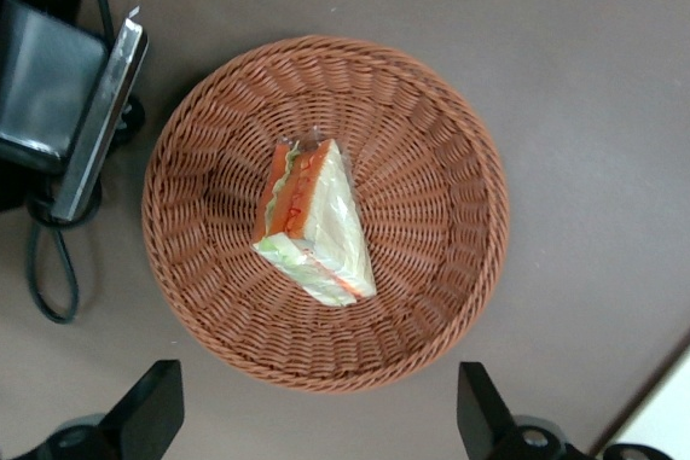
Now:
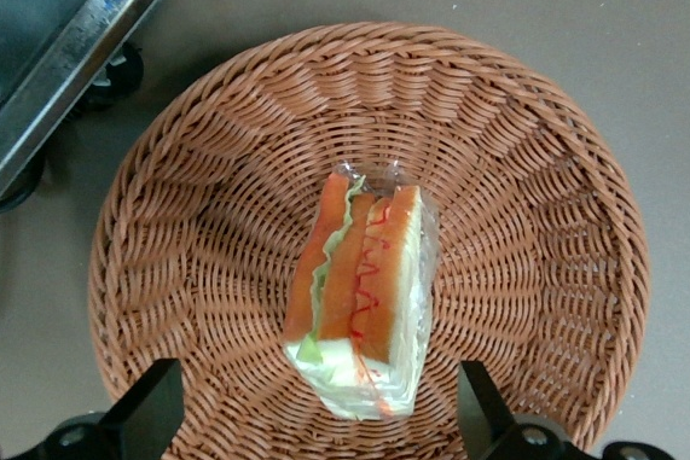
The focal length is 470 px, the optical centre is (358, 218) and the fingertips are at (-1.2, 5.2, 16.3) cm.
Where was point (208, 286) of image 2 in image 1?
[223, 240]
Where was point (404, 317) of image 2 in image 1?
[319, 216]
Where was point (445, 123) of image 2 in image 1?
[346, 91]
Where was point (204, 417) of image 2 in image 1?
[242, 324]
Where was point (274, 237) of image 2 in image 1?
[255, 196]
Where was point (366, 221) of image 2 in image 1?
[300, 169]
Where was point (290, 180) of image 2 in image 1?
[254, 156]
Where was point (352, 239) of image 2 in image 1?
[290, 182]
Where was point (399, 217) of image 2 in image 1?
[317, 162]
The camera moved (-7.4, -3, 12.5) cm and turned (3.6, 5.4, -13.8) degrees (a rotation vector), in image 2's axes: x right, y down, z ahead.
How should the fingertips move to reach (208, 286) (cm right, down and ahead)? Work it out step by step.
Match in image 1: (223, 240)
Lens distortion: small
Corrected for the turn = (223, 240) rotated by (-3.6, -5.4, 13.8) degrees = (168, 231)
Disparity in y = 231 - 286 = -55 px
Pixels from centre = 231 - 218 = 13 px
Depth = (focal length * move down - pixels from centre * move ahead) / disparity = (470 * (-3) - 13 * 12.5) / (-55) = (-1410 - 162.5) / (-55) = -1572.5 / (-55) = 28.6 cm
Right of the camera = (x - centre x) * depth / focal length = (208 - 358) * 28.6 / 470 = -9.1 cm
Down from the camera = (y - centre y) * depth / focal length = (286 - 218) * 28.6 / 470 = 4.1 cm
From the fingertips = (right, down, depth) - fingertips = (-9.1, 4.1, 28.6) - (-1.2, 5.2, 16.3) = (-7.9, -1.1, 12.3) cm
Between the fingers? no
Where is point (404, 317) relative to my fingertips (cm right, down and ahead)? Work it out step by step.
Match in image 1: (319, 216)
Lens distortion: small
Corrected for the turn = (319, 216) rotated by (-3.6, -5.4, 13.8) degrees = (272, 231)
Disparity in x = 272 - 404 = -132 px
Pixels from centre = 272 - 358 = -86 px
Depth = (focal length * move right - pixels from centre * move ahead) / disparity = (470 * (-7.4) - (-86) * 12.5) / (-132) = (-3478 - (-1075)) / (-132) = -2403 / (-132) = 18.2 cm
Right of the camera = (x - centre x) * depth / focal length = (404 - 358) * 18.2 / 470 = 1.8 cm
Down from the camera = (y - centre y) * depth / focal length = (317 - 218) * 18.2 / 470 = 3.8 cm
From the fingertips = (right, down, depth) - fingertips = (1.8, 3.8, 18.2) - (-1.2, 5.2, 16.3) = (3.0, -1.4, 1.9) cm
Between the fingers? no
